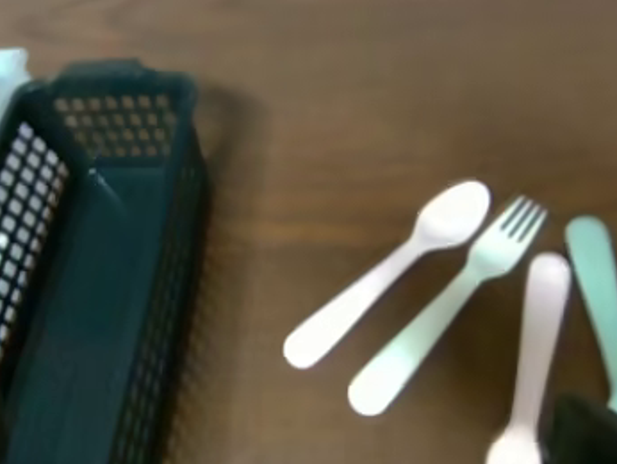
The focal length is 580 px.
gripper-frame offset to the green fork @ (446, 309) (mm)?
100 mm to the right; 115 mm down; 211 mm forward

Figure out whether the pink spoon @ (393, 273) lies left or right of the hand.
Right

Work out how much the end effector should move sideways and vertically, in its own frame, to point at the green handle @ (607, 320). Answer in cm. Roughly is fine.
18 cm to the right; 11 cm down

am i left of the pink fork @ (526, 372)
Yes

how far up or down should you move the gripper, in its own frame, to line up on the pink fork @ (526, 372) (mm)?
132 mm down

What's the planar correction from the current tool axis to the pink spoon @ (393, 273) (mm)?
72 mm to the right; 105 mm down

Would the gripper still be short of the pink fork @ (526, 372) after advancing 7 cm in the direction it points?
Yes

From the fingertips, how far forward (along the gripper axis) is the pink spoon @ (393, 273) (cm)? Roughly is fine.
~23 cm

